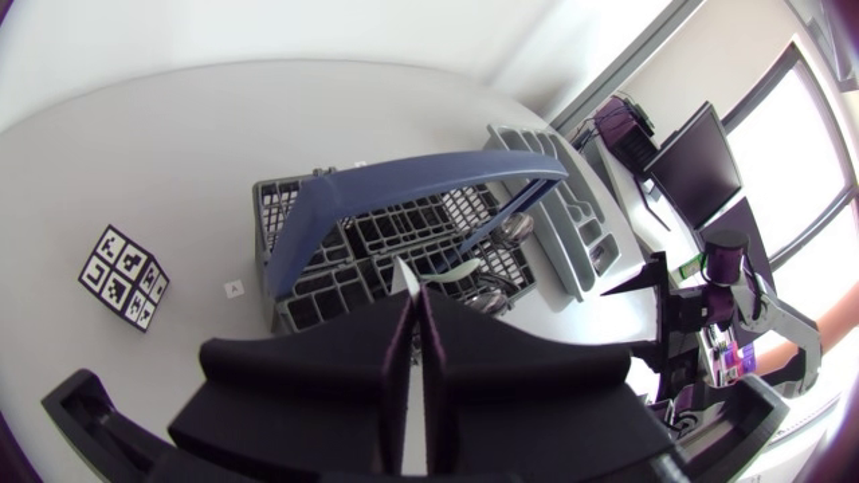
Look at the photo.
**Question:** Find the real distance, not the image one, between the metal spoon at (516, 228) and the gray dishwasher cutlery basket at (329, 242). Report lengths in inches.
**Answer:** 6 in

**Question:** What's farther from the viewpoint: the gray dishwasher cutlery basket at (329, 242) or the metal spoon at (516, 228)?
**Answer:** The metal spoon

